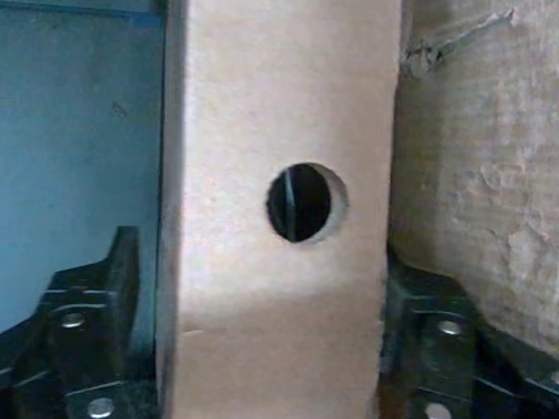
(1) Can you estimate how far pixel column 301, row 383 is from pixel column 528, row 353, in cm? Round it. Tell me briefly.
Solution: Around 5 centimetres.
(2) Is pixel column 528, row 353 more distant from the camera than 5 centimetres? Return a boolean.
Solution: true
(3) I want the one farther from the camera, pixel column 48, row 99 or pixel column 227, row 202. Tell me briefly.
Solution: Pixel column 48, row 99, I'd say.
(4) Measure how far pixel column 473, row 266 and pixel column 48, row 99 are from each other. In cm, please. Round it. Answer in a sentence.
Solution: It comes to 20 centimetres.
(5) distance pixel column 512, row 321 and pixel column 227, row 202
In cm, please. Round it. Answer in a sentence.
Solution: That's roughly 7 centimetres.
